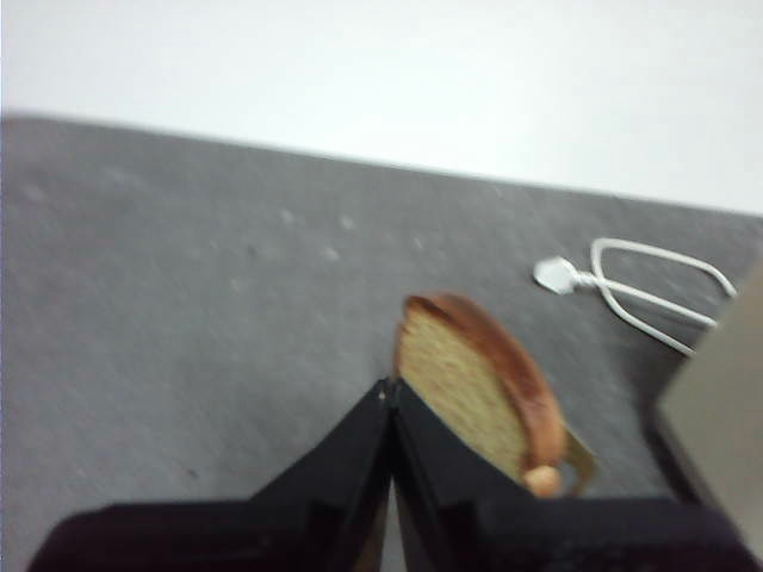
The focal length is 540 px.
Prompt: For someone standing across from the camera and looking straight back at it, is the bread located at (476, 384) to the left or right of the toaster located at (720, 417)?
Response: right

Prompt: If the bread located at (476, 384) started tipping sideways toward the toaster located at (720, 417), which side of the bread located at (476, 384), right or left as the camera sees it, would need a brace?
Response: right

